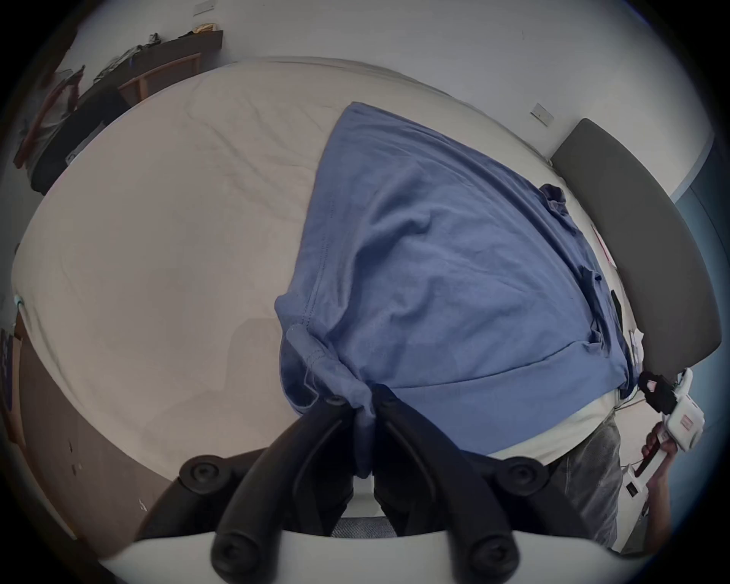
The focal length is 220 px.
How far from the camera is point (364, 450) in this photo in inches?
3.25

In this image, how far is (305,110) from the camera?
0.248 metres
